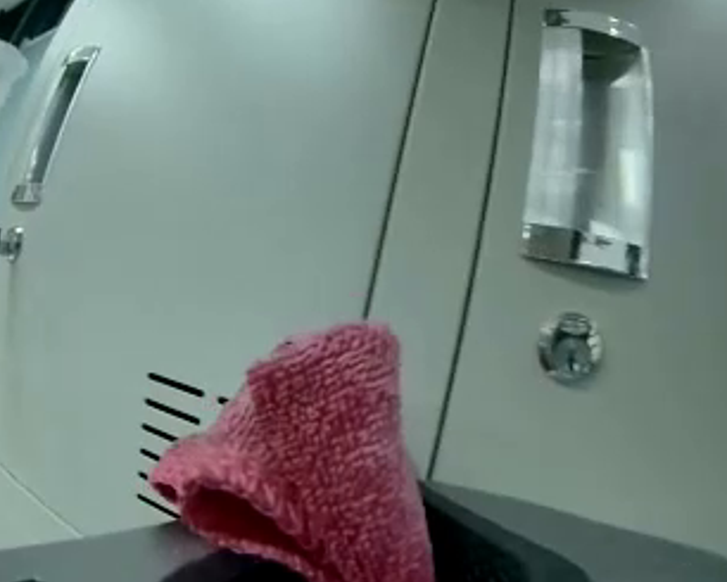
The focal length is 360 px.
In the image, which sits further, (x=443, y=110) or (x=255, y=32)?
(x=255, y=32)

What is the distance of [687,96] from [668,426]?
0.13 metres

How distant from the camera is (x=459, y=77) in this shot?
124 mm

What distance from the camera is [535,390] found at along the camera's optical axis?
106mm

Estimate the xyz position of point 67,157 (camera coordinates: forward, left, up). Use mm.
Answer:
(169, 170, 77)

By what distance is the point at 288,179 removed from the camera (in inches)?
5.35

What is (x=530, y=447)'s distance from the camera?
0.10 meters

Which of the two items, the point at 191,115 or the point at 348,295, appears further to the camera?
the point at 191,115

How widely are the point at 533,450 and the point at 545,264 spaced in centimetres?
6.2

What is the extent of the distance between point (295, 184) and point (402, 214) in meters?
0.04

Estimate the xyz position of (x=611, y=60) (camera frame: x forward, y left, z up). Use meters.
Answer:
(0.109, -0.096, 0.092)

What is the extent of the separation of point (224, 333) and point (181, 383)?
0.093 feet

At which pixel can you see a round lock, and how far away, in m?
[571, 343], 0.104 m

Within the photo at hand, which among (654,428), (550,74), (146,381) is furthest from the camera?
(146,381)

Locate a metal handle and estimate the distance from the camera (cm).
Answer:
(588, 146), 10.9 cm

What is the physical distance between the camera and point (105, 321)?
0.480ft

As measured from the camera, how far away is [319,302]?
0.414 feet

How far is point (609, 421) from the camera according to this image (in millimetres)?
98

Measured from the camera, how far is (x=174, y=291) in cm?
14.0
